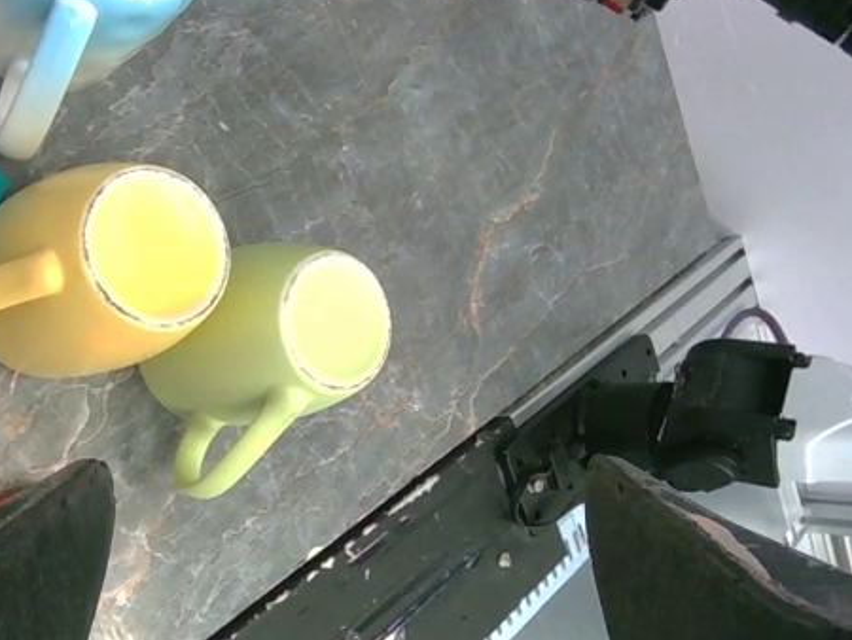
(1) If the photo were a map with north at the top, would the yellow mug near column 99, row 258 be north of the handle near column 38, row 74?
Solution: no
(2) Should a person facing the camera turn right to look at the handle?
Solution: yes
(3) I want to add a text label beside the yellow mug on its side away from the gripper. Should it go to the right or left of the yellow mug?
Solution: left
